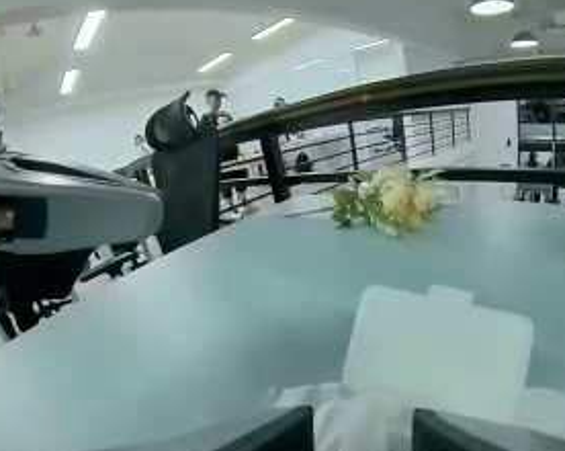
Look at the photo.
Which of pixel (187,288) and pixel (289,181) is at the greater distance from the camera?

Pixel (289,181).

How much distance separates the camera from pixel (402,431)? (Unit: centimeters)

10.4 centimeters.

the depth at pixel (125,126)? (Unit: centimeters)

539.2 centimeters.

